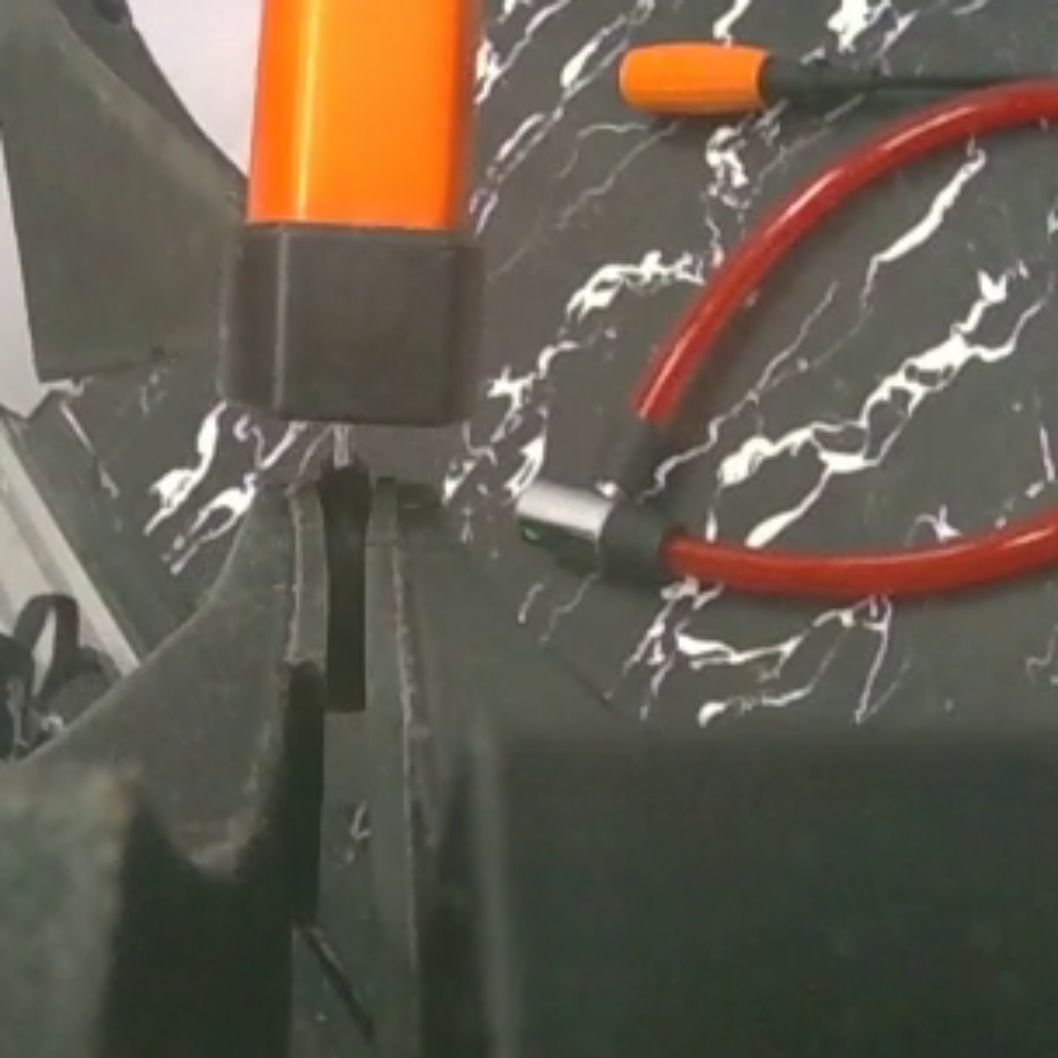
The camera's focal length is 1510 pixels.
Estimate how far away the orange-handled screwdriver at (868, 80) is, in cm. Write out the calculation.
Real span ≈ 14.3 cm
Edge pixels: (621, 80), (1004, 80)
Span in the image = 1004 - 621 = 383 px
Depth = focal length * real span / span in the image = 1510 * 14.3 / 383 = 56.4 cm
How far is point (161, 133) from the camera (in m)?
0.239
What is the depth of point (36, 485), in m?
0.757
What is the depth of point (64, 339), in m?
0.261
